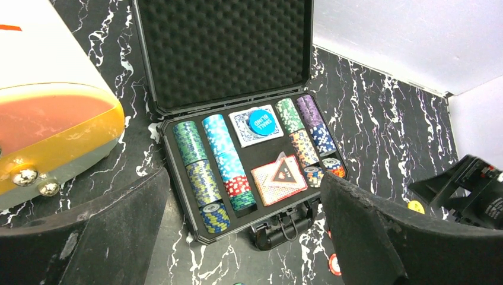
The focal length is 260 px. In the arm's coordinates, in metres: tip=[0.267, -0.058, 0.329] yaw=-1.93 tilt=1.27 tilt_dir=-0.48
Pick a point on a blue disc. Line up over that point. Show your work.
Blue disc: at (263, 124)
Spot straight below the gripper: (174, 220)
Gap right in the picture: about 0.127 m
Gap up in the picture: about 0.163 m
Picture right, in the arm's axes = (cos(yaw), sin(yaw)) = (cos(-1.93), sin(-1.93)) = (-0.352, -0.936)
Picture up, in the arm's axes = (-sin(yaw), cos(yaw)) = (0.936, -0.352)
Move = gap right * picture right + gap up * picture up = 0.127 * (-0.352, -0.936) + 0.163 * (0.936, -0.352) = (0.108, -0.176) m
Target = tip + move = (0.267, -0.058) + (0.108, -0.176) = (0.375, -0.234) m
Length of the move = sqrt(0.108^2 + (-0.176)^2) = 0.206 m
Lined up already (within 0.02 m)? 0.206 >= 0.02, so no
